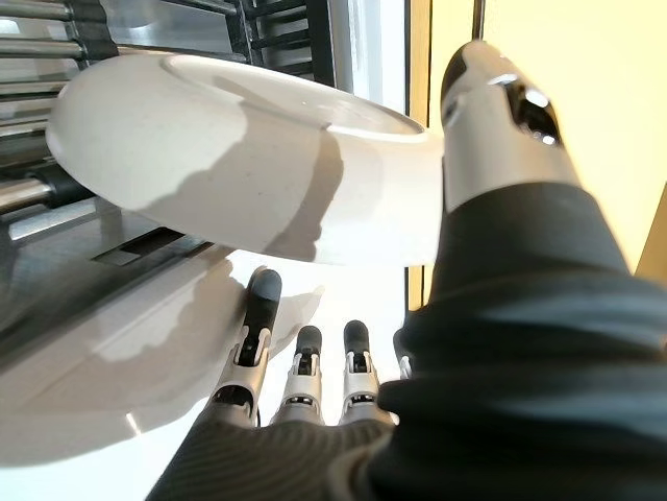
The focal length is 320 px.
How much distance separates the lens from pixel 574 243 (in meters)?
0.043

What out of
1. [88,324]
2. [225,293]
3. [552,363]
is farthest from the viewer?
[225,293]

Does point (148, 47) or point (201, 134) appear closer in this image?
point (201, 134)

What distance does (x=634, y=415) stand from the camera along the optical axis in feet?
0.128

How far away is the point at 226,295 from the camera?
0.123m

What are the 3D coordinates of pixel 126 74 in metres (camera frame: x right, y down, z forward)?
(-0.064, -0.056, 0.101)

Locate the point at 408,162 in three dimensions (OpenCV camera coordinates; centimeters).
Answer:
(2.6, -2.9, 10.5)

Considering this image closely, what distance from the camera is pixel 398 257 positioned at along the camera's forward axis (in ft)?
0.327

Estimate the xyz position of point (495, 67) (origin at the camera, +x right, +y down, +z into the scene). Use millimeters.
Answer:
(31, -35, 61)

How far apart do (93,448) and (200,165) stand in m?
0.082

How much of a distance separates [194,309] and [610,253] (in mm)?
110

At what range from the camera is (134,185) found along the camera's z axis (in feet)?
0.288

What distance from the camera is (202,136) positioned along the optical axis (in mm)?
89

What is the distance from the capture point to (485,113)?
5.6 cm

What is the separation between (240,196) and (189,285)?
0.137ft

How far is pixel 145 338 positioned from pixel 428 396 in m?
0.086

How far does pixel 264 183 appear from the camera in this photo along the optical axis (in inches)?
3.47

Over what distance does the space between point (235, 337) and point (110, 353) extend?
0.152ft

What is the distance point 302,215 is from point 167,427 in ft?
0.280

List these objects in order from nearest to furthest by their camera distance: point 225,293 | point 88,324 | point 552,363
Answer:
1. point 552,363
2. point 88,324
3. point 225,293

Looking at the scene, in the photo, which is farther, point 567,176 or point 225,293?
point 225,293

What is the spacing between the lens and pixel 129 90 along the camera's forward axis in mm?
96
